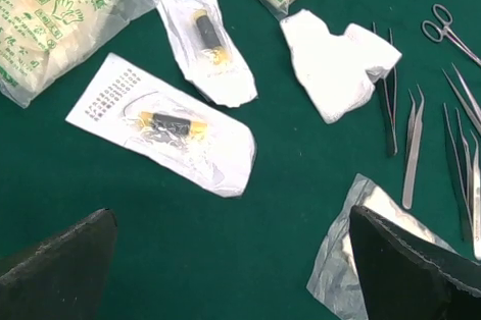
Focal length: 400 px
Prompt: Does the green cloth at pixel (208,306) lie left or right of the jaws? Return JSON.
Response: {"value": "left"}

